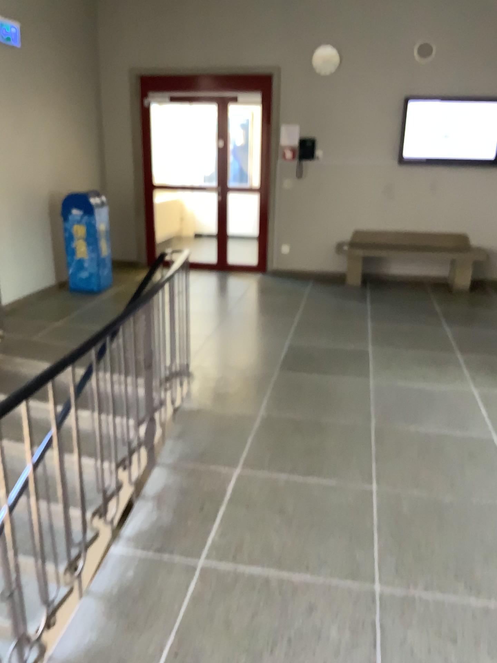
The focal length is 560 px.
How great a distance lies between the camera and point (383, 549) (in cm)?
232

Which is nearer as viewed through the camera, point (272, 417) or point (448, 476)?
point (448, 476)

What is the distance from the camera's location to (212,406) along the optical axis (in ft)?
11.9

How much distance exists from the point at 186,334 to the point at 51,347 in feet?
4.31

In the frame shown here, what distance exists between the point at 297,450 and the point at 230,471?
16.6 inches

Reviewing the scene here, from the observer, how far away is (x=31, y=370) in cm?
417

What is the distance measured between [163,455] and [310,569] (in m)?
1.10

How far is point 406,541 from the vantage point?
2.37m

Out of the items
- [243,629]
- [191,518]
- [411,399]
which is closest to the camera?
[243,629]

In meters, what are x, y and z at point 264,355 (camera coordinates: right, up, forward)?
(0.13, -0.24, 4.45)

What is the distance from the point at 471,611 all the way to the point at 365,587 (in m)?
0.38

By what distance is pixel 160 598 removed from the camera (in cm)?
205

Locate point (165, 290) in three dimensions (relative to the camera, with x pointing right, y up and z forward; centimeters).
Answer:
(-53, 22, 360)

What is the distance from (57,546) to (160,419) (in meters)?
0.93

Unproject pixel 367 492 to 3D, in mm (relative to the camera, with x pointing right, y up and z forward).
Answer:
(582, -812, 2705)

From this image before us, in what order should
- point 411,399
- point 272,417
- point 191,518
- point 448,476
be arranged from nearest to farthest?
point 191,518
point 448,476
point 272,417
point 411,399

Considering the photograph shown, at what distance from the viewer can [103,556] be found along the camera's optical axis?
2254mm

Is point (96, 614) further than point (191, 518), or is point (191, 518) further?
point (191, 518)

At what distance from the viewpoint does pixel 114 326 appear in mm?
2371

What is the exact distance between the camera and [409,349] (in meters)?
4.55

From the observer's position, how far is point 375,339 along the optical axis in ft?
15.6

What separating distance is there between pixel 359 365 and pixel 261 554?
7.31ft

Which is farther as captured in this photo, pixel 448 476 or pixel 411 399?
pixel 411 399
